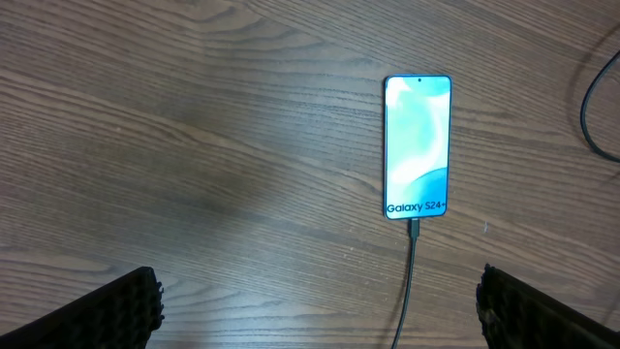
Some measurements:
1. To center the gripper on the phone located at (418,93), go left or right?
Right, judging by the image.
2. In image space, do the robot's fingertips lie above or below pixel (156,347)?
In the picture, the robot's fingertips are above pixel (156,347).
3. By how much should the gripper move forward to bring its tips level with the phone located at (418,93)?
Looks like 10.6 inches.
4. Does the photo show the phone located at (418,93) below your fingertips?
No.
